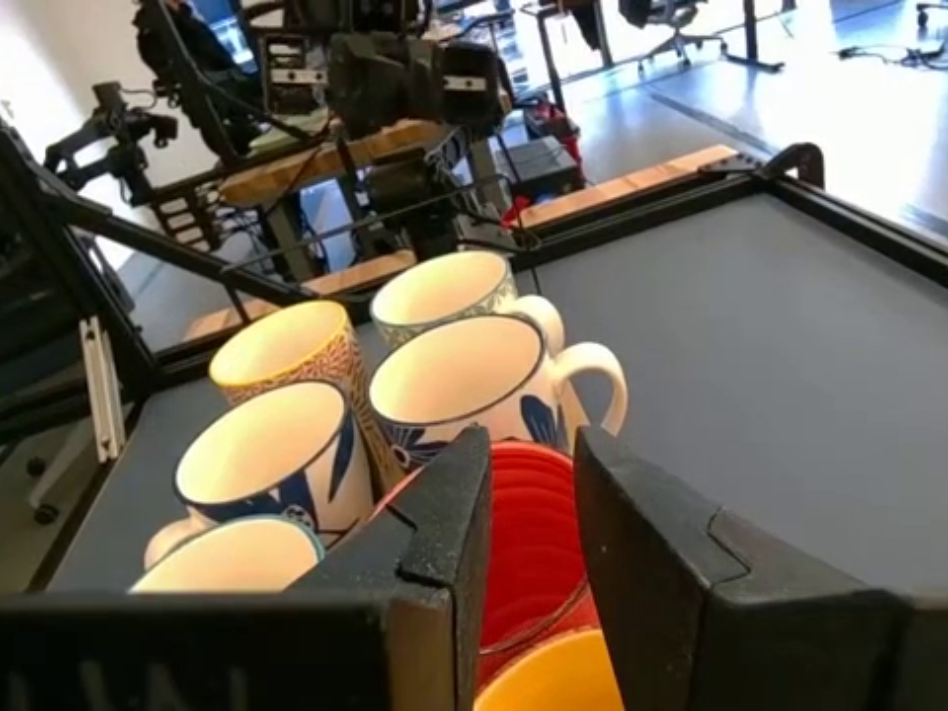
Q: Euclidean distance, fingertips → the orange mug near [546, 678], in mm? Just the number.
A: 96
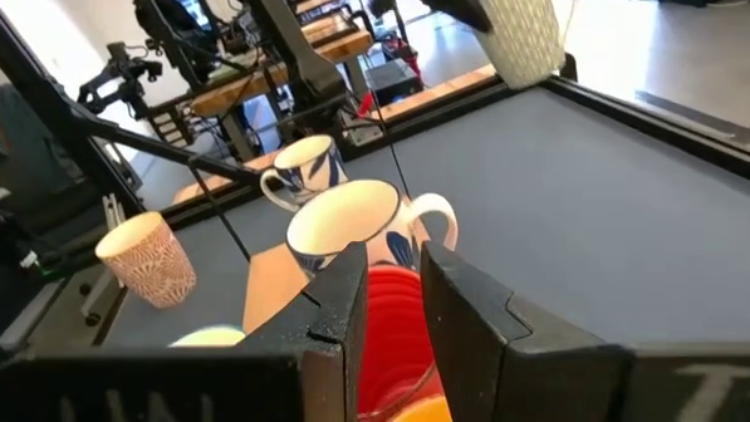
Q: Euclidean distance, fingertips → the red mug near [396, 315], in mm? Just the number.
A: 131
